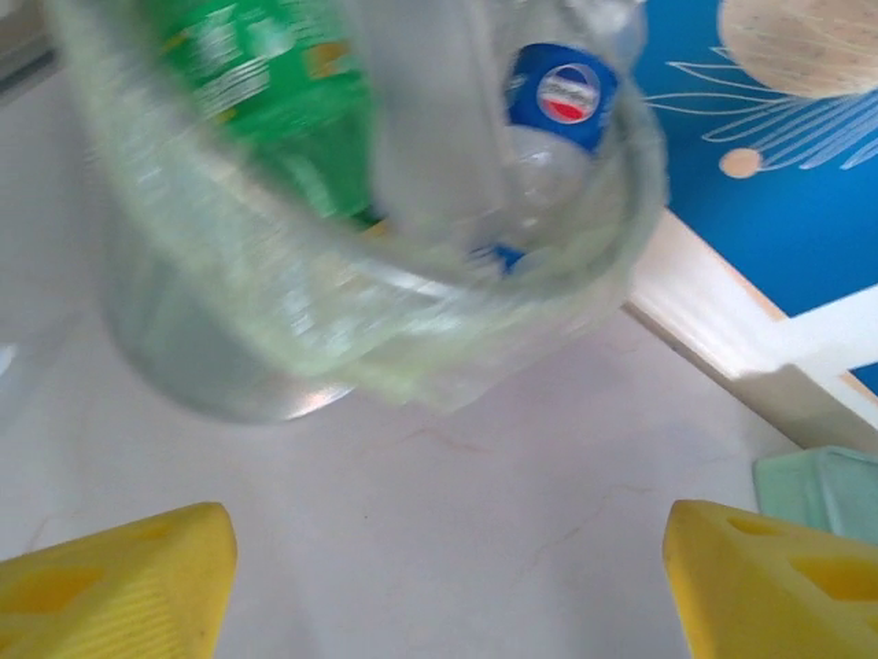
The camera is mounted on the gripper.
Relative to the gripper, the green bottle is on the left.
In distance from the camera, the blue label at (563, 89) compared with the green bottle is farther.
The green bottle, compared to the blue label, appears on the left side in the image.
